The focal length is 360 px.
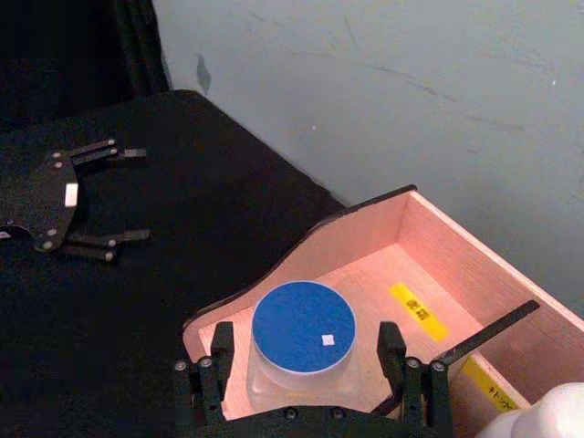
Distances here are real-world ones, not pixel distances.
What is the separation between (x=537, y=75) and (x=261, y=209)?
318 mm

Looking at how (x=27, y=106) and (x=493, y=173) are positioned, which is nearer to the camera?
(x=493, y=173)

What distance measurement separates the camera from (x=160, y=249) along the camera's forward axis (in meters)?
0.41

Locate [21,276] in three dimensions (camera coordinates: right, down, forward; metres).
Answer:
(-0.290, 0.063, 0.385)

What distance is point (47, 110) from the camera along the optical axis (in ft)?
2.47

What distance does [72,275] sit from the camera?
0.39m

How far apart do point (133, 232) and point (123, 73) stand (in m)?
0.68

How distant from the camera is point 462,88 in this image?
0.28 meters

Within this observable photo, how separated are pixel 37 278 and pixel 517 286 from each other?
0.44 m

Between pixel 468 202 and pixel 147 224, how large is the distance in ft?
1.18

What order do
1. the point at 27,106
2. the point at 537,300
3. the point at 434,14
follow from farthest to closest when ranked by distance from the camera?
1. the point at 27,106
2. the point at 434,14
3. the point at 537,300

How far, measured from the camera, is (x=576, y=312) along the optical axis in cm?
27.5

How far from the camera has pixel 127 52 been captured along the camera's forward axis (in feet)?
2.54

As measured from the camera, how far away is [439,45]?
0.28 meters

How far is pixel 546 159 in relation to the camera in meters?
0.25

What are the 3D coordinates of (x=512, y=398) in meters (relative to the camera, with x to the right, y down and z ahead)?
(0.105, 0.084, 0.167)

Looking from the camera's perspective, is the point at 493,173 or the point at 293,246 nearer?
the point at 293,246

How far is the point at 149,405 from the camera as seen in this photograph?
28.7 centimetres

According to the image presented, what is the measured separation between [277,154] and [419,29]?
0.30m

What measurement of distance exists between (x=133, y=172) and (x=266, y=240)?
249 millimetres

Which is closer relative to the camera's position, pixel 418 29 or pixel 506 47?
pixel 506 47

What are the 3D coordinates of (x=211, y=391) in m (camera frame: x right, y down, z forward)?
(-0.027, 0.060, 0.124)

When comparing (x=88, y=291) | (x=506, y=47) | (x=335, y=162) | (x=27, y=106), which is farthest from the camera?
(x=27, y=106)
